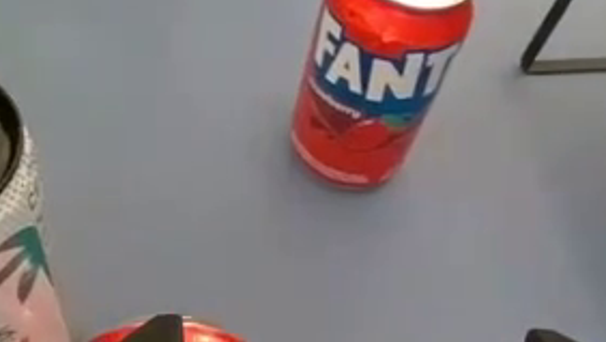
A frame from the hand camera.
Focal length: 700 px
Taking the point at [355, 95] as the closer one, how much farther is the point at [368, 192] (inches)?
2.4

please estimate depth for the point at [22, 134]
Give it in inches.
7.0

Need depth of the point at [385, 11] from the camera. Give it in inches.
11.4

